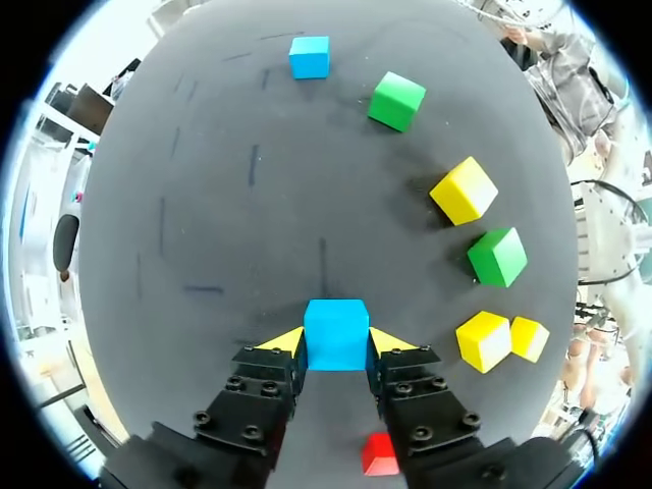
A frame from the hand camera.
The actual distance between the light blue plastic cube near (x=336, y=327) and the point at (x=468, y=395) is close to 152 mm.
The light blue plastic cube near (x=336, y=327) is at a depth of 97 mm.
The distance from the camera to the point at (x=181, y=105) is 137 mm.
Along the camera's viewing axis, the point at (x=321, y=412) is 126 mm out.
